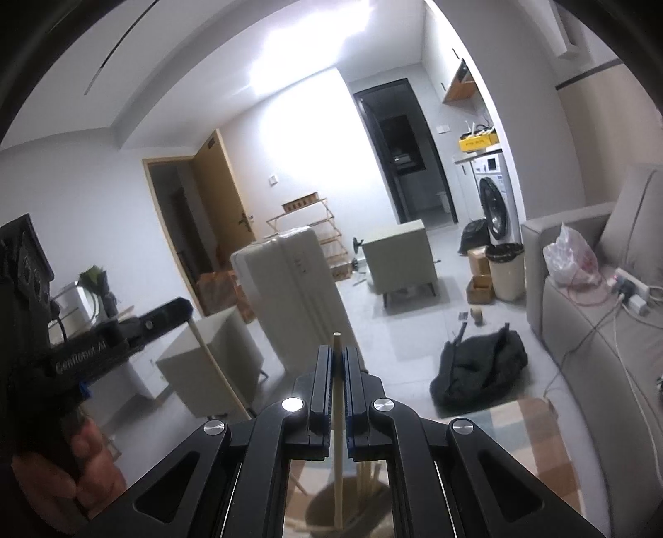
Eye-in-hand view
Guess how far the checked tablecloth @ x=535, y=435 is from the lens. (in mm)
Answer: Somewhere near 289 mm.
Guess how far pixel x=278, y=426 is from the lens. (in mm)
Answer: Somewhere near 67 mm.
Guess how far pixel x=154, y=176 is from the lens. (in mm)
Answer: Somewhere near 2241 mm.
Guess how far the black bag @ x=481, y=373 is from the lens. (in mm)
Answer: Somewhere near 779 mm.
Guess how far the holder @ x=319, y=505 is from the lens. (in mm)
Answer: Somewhere near 203 mm.
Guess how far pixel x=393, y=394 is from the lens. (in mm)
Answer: Somewhere near 980 mm.
